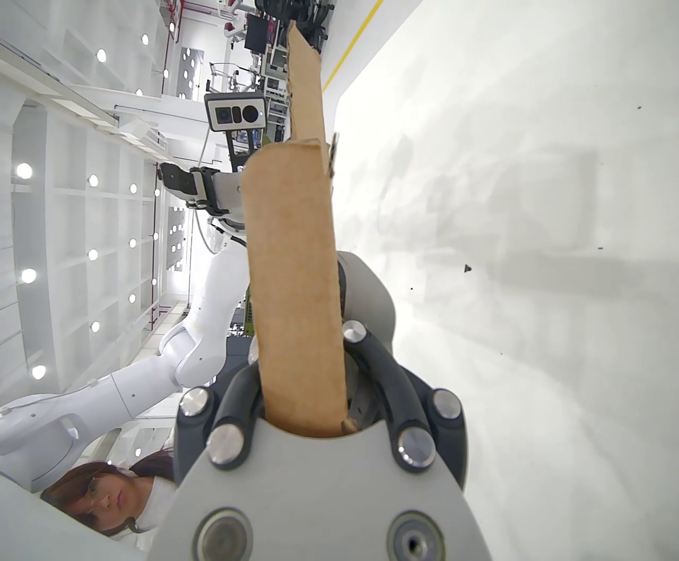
Does the spot at pixel (x=363, y=33) or the spot at pixel (x=373, y=138) sit farther from the camera?
1) the spot at pixel (x=363, y=33)
2) the spot at pixel (x=373, y=138)
1
how far away is the spot at pixel (x=538, y=476) from the camera in this shot
1) 156 mm
2) 89 mm
1
Depth estimate for the spot at pixel (x=249, y=185), please.
1) 45 mm
2) 28 mm
3) 72 mm
4) 17 mm
3
Range to the spot at pixel (x=74, y=307)?
1) 8054 mm
2) 15534 mm
3) 4176 mm
3
Estimate the distance between the camera and the spot at pixel (x=96, y=48).
1) 3742 mm
2) 6962 mm
1
Distance of the spot at pixel (x=501, y=365) from the lens?
1) 348 mm
2) 193 mm
3) 626 mm
4) 1129 mm
2
How far would I have to move to get from the spot at pixel (x=74, y=307) to the spot at pixel (x=501, y=365) in a straight line?
1) 6064 mm
2) 10002 mm
1
